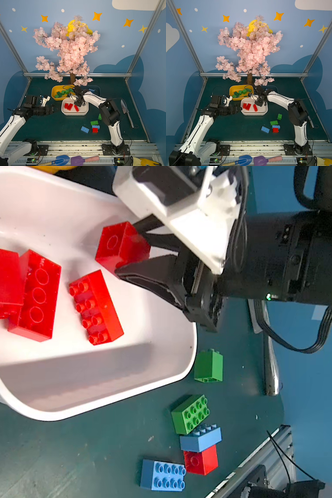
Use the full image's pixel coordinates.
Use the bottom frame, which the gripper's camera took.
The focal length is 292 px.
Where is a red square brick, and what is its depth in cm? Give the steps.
Location: (121, 246)
Edges: (95, 257), (140, 236)
Apparent span = sqrt((140 - 95)^2 + (257 - 236)^2) = 50 px
Real span: about 4.4 cm
Distance from the camera = focal length * real span / apparent span = 292 * 4.4 / 50 = 25.7 cm
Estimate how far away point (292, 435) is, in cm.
76.0
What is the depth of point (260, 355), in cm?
64.4
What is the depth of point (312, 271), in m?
0.184
